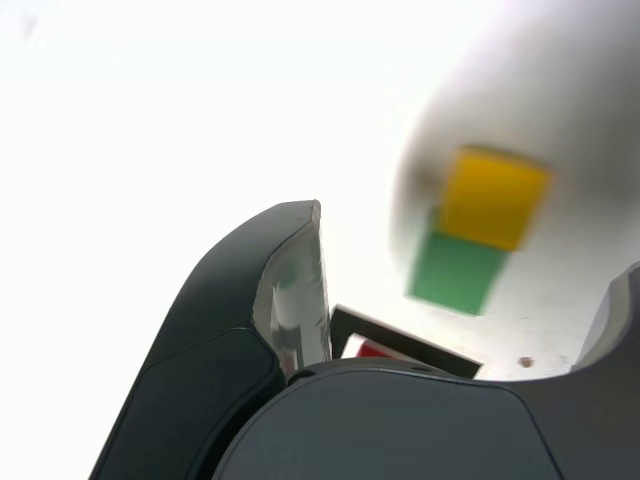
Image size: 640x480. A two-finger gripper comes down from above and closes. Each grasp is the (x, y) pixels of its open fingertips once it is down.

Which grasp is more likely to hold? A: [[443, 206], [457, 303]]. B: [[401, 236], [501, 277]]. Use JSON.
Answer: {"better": "B", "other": "finger_hits_object"}

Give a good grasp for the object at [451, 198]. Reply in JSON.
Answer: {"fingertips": [[412, 204], [525, 242]]}

